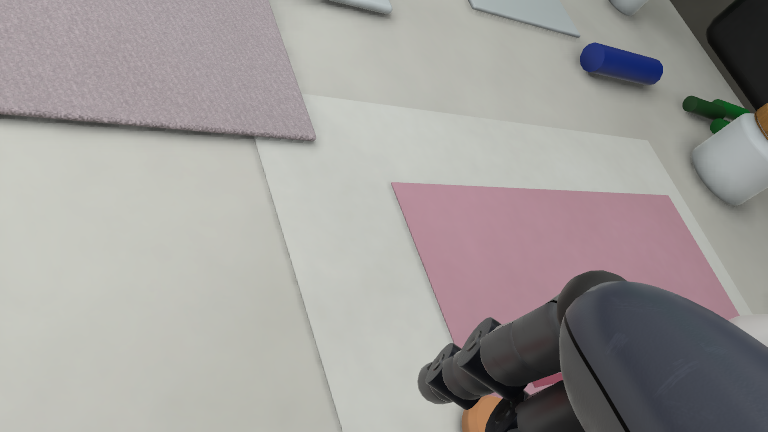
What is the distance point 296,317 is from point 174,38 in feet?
0.87

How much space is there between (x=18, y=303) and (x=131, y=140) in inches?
6.11

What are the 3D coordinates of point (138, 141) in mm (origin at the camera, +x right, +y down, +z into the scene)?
(-185, -56, 514)

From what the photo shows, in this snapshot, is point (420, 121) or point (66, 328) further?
point (420, 121)

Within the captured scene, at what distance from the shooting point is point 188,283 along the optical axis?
1.548 feet

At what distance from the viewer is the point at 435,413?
1.716 ft

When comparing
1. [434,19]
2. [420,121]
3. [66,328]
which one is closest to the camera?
[66,328]

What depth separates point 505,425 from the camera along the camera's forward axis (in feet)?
0.57

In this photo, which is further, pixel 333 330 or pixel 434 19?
pixel 434 19

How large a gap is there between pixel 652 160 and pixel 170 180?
2.369 ft

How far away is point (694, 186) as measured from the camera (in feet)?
3.33

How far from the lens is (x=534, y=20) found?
1012mm

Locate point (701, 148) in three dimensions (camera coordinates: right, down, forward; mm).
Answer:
(488, -104, 1047)

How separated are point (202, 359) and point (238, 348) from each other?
2.7 centimetres

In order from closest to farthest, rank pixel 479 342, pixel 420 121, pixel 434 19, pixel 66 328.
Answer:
1. pixel 479 342
2. pixel 66 328
3. pixel 420 121
4. pixel 434 19

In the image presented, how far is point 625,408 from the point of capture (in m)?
0.10

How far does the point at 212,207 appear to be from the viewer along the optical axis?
0.52 metres

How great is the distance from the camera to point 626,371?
0.11 m

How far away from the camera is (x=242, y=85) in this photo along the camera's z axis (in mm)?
594

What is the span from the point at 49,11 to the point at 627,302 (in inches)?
20.89

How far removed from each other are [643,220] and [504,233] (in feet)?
0.88

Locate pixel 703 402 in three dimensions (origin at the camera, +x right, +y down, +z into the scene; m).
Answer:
(0.043, 0.025, 0.092)

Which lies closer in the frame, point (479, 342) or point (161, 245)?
point (479, 342)
